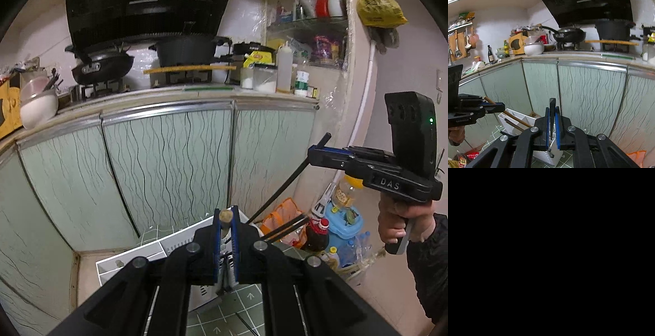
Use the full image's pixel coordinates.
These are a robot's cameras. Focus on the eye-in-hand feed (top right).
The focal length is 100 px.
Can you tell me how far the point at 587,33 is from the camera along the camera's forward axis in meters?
0.940

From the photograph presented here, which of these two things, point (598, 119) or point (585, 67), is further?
point (598, 119)

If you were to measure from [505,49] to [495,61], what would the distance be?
373 mm

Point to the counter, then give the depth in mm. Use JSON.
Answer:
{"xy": [612, 55], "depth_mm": 450}

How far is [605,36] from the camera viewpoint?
567 mm

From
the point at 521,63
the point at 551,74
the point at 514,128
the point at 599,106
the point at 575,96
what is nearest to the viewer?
the point at 514,128

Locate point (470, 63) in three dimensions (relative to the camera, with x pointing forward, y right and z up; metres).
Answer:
(0.926, -1.054, 0.279)

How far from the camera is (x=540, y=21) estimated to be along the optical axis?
51.46 inches

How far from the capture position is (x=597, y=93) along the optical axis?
52.8cm

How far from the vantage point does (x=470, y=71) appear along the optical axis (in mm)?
618

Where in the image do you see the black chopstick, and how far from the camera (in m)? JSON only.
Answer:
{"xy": [552, 112], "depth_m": 0.114}

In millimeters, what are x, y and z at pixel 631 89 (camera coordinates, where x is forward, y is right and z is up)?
(366, 398, -25)

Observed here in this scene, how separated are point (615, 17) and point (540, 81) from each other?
962mm

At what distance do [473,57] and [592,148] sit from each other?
4.729ft

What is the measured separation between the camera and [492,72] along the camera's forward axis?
2.435 ft

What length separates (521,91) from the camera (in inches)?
40.15

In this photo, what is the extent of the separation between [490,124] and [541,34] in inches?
48.49

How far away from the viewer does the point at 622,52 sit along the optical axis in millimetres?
551

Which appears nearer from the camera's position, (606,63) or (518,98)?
(606,63)
